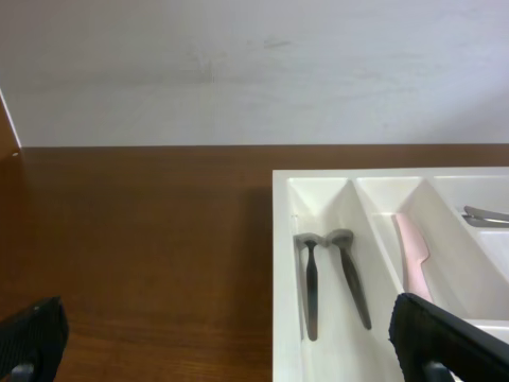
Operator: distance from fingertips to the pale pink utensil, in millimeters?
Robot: 311 mm.
